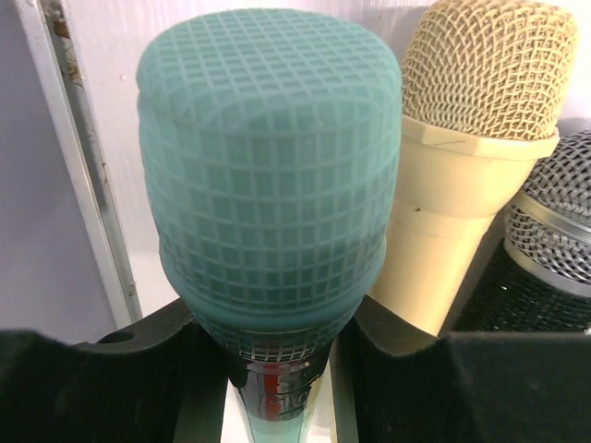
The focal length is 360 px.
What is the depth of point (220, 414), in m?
0.11
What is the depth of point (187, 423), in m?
0.08
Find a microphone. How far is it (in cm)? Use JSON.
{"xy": [270, 108], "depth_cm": 4.9}
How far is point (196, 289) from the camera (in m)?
0.07
